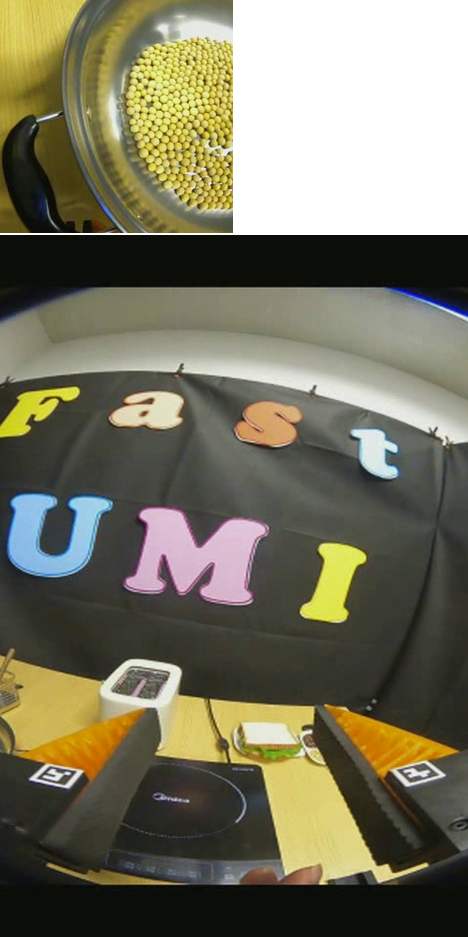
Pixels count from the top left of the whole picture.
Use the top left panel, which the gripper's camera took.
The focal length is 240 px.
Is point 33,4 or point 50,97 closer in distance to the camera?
point 50,97

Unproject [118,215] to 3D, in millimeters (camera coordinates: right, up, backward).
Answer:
(2, -52, -104)

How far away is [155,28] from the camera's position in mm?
208

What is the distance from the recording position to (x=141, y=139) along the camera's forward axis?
18.1 centimetres

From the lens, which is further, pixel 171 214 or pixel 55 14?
pixel 55 14

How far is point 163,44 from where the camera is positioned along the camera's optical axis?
21.5 centimetres

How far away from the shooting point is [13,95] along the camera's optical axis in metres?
0.203

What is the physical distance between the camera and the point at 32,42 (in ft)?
0.753

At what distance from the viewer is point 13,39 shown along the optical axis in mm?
228

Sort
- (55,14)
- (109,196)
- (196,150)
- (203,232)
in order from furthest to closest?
1. (55,14)
2. (196,150)
3. (203,232)
4. (109,196)

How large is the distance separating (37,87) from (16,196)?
131 mm

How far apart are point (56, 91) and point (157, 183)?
0.403ft

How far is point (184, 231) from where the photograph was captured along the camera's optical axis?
0.146 meters

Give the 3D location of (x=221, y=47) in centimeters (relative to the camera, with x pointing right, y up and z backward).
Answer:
(10.8, 7.7, -22.0)

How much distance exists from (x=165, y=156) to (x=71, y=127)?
92 mm

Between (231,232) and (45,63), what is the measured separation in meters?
0.235

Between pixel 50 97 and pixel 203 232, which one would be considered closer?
pixel 203 232

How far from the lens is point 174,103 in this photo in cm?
19.6

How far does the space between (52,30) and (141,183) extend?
0.631 feet

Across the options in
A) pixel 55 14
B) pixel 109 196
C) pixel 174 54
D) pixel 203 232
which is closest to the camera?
pixel 109 196

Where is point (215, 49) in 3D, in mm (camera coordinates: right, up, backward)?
(100, 73, -218)

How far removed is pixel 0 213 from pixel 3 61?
6.36 inches

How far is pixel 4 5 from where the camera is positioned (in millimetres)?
249
